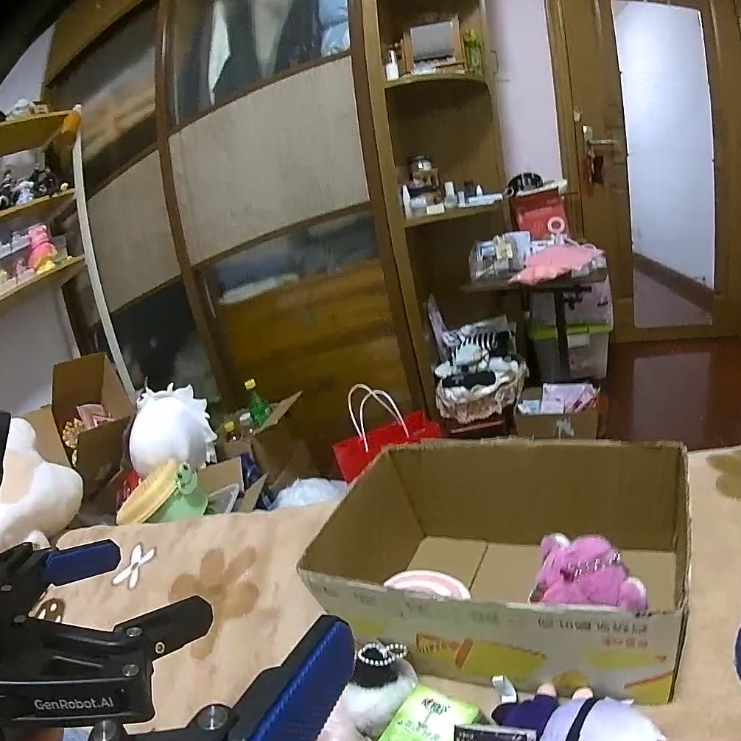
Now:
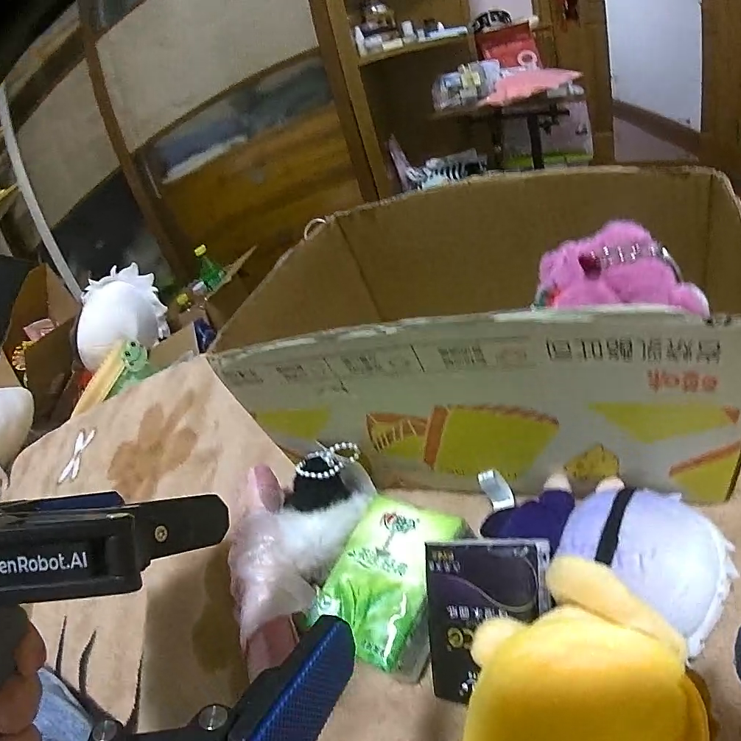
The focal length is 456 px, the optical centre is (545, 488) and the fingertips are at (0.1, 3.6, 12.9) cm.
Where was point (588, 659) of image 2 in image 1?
out of view
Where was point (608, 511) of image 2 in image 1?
[575, 716]
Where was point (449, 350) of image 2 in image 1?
[477, 613]
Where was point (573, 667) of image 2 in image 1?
out of view
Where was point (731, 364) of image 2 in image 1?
[655, 635]
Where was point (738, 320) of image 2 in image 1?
[656, 614]
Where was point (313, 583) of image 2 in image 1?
[366, 736]
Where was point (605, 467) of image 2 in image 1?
[579, 682]
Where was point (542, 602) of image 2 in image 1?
out of view
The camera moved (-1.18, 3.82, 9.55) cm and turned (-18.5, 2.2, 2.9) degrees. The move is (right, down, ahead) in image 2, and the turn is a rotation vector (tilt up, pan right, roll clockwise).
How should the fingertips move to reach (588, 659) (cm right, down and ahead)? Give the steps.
Same point in image 1: out of view, so can't triangulate
Depth ≈ 11.8 cm
Right of the camera ≈ 1.1 cm
Down from the camera ≈ 4.7 cm
Offset = (right, down, depth) - fingertips = (1.1, 4.7, 11.8) - (0.1, 3.6, 12.9) = (1.0, 1.1, -1.1) cm
Would the fingertips close on that exact spot? yes
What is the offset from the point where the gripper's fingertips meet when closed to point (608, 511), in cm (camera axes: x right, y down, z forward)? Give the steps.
Same point in image 1: (575, 716)
Lens distortion: too large to triangulate
Depth ≈ 16.8 cm
Right of the camera = (x - centre x) × depth / focal length = (608 - 545) × 16.8 / 456 = 2.3 cm
Down from the camera = (y - centre y) × depth / focal length = (511 - 488) × 16.8 / 456 = 0.8 cm
Offset = (right, down, depth) - fingertips = (2.3, 0.8, 16.8) - (0.1, 3.6, 12.9) = (2.2, -2.8, 3.9) cm
Would the fingertips close on that exact spot? no
